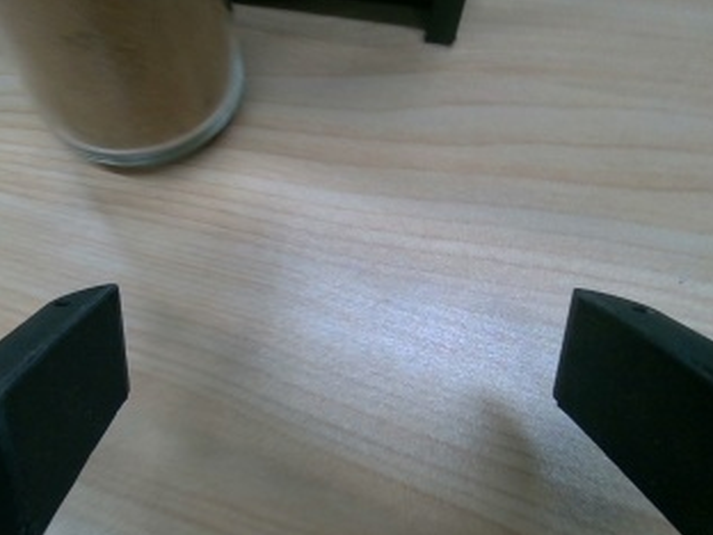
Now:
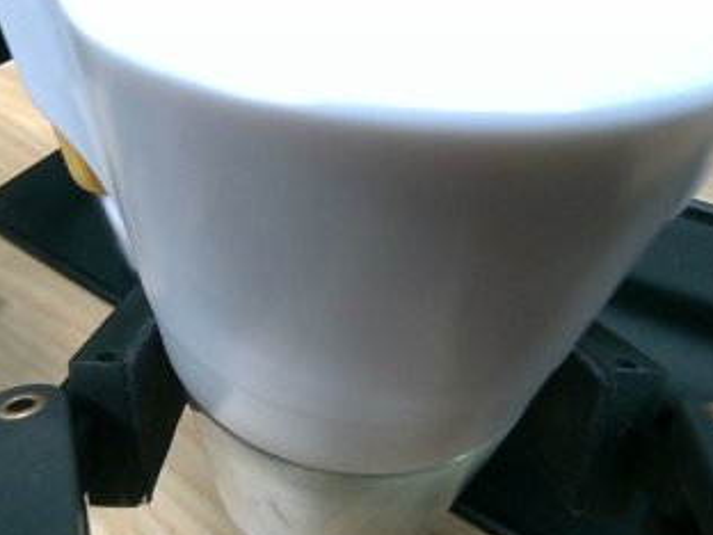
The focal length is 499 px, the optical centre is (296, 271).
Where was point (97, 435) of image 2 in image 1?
on the gripper
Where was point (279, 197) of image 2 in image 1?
out of view
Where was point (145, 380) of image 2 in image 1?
on the gripper
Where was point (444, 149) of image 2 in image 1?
out of view
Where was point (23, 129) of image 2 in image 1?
out of view
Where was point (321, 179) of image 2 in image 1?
out of view
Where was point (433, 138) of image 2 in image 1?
out of view
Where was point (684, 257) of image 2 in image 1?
out of view
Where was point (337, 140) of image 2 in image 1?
out of view
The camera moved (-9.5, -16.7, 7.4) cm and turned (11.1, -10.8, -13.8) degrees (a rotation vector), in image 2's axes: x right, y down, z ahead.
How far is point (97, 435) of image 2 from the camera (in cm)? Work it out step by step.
In image 1: it moves with the camera, so can't triangulate
Depth ≈ 7.2 cm
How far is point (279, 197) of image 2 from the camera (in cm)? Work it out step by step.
In image 1: out of view, so can't triangulate
Depth ≈ 3.8 cm
